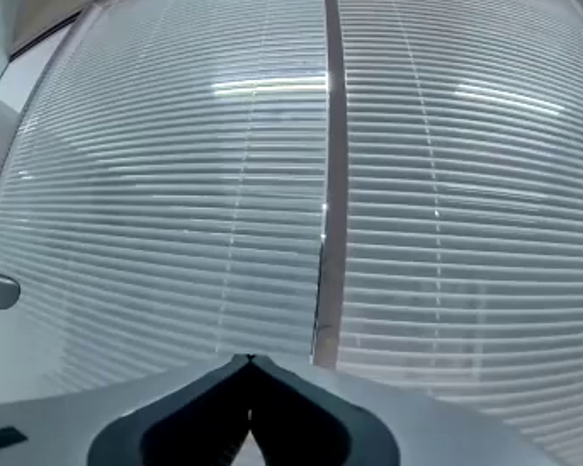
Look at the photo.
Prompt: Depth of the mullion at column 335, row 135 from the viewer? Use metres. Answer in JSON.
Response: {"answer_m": 0.421}

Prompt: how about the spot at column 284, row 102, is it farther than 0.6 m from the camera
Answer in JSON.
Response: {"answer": false}

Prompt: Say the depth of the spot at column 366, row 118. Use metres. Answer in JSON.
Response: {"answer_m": 0.424}

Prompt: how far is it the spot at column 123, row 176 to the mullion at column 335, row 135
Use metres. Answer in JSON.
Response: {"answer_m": 0.423}

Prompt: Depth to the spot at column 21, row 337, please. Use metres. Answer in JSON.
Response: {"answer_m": 0.377}

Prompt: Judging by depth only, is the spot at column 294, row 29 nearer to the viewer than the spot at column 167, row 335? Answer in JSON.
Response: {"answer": false}

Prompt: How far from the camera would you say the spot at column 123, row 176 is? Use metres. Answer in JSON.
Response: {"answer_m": 0.448}

